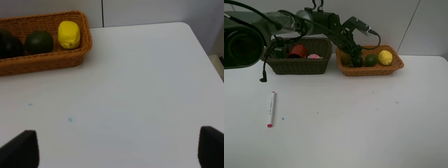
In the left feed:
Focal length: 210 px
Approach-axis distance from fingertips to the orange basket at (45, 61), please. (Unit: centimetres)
The approach depth from the fingertips to the orange basket at (45, 61) is about 38.8 cm.
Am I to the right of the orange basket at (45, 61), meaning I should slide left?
Yes
